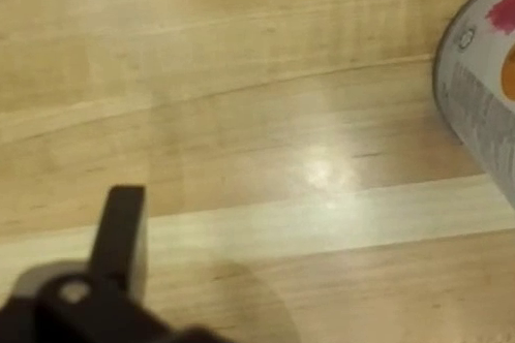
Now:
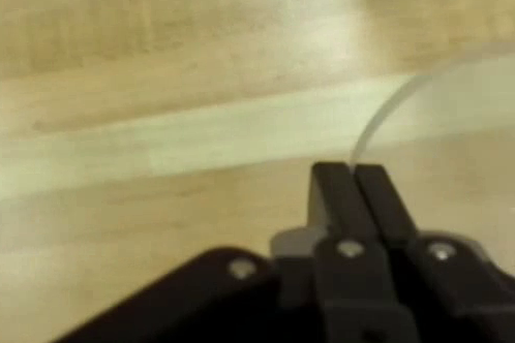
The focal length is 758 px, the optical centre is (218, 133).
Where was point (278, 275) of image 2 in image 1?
on the gripper
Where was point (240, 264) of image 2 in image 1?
on the gripper
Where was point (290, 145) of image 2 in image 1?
out of view
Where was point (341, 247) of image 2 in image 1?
on the gripper
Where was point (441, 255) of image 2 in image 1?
on the gripper
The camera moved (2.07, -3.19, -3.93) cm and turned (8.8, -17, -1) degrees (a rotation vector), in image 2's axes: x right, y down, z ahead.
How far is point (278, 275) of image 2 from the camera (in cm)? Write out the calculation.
Same point in image 1: it moves with the camera, so can't triangulate
Depth by eye ≈ 12.2 cm
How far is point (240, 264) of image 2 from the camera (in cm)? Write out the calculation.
Same point in image 1: it moves with the camera, so can't triangulate
Depth by eye ≈ 11.8 cm
